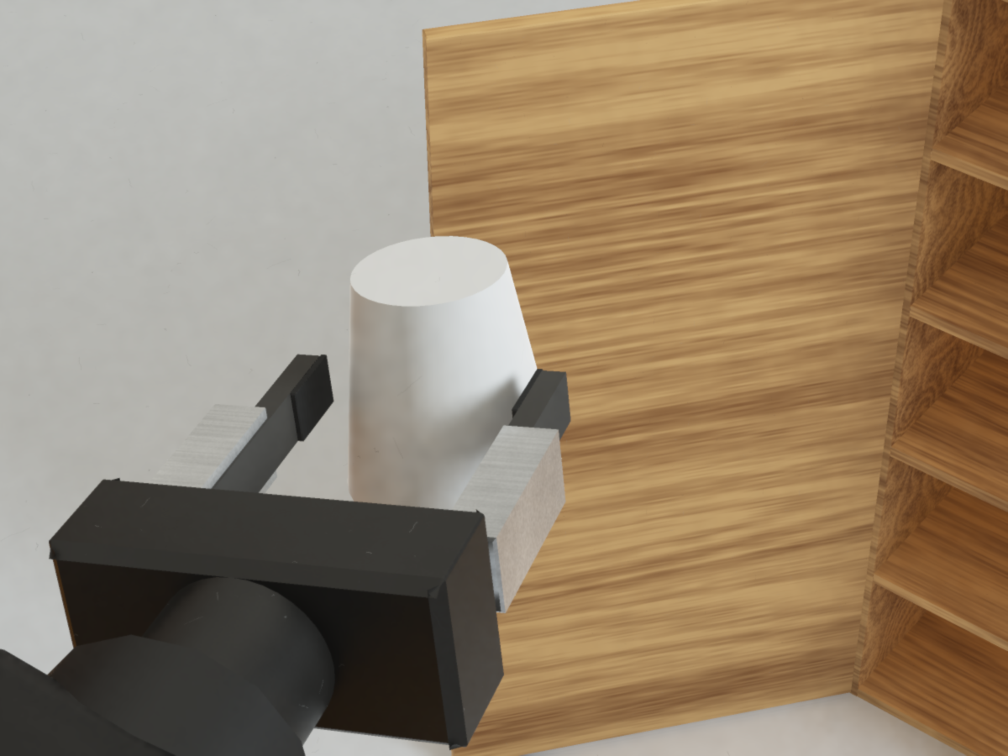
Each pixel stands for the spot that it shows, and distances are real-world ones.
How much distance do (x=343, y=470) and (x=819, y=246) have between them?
2.410 ft

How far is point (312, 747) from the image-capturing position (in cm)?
197.1

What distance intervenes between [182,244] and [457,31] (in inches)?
44.24

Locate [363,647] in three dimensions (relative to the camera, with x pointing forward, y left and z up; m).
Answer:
(0.629, 0.040, -0.077)

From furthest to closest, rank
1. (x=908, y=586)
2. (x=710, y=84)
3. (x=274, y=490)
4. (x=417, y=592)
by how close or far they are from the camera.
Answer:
1. (x=274, y=490)
2. (x=908, y=586)
3. (x=710, y=84)
4. (x=417, y=592)

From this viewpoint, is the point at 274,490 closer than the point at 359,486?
No

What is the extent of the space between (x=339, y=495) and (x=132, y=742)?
168.5cm

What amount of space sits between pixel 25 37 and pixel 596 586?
1405mm

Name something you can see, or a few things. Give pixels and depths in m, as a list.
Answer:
- cup [430, 368]: 0.747 m

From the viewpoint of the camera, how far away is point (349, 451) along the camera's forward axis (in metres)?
0.787

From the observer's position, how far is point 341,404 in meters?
2.325

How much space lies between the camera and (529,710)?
1.921 metres

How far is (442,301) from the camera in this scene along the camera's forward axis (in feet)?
2.431

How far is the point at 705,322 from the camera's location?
5.522 feet

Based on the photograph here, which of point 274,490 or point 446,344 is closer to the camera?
point 446,344

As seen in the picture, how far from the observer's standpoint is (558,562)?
71.34 inches

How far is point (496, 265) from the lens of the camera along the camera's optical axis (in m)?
0.761

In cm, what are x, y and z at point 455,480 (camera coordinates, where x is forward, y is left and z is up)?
(76.1, 1.7, -3.5)
